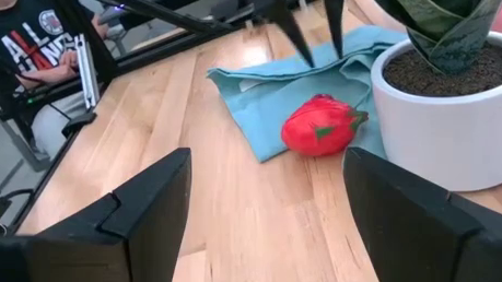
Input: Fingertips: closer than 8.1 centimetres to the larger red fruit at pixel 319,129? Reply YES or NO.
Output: NO.
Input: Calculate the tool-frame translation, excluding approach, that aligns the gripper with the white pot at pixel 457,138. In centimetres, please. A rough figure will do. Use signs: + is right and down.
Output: (12, 4)
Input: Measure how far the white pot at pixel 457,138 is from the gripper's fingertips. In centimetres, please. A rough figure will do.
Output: 16
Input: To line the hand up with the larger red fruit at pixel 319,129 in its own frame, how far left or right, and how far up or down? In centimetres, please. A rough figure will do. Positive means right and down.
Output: (6, 7)
